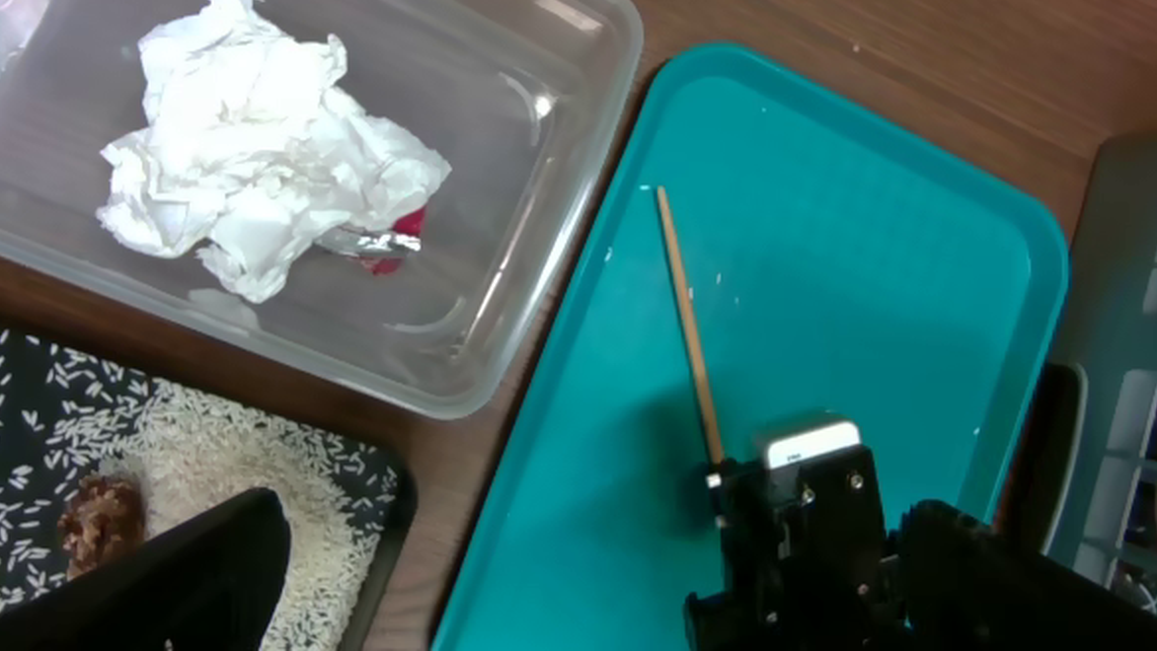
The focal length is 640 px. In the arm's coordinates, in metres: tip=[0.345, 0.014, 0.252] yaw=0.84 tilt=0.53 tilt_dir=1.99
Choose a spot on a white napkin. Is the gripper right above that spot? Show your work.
White napkin: at (263, 164)
Going straight down, the gripper lands at: (497, 391)
Offset right in the image ~ -0.097 m
Offset up in the image ~ 0.093 m
Image right, in the arm's axes = (cos(yaw), sin(yaw)) = (cos(0.84), sin(0.84)) = (0.667, 0.745)
Image up, in the arm's axes = (-sin(yaw), cos(yaw)) = (-0.745, 0.667)
Move = offset right * image right + offset up * image up = -0.097 * (0.667, 0.745) + 0.093 * (-0.745, 0.667) = (-0.134, -0.010) m
Target = tip + move = (0.345, 0.014) + (-0.134, -0.010) = (0.211, 0.004) m
Length of the move = sqrt((-0.134)**2 + (-0.010)**2) = 0.134 m
Lined up (within 0.02 m)? 0.134 >= 0.02, so no
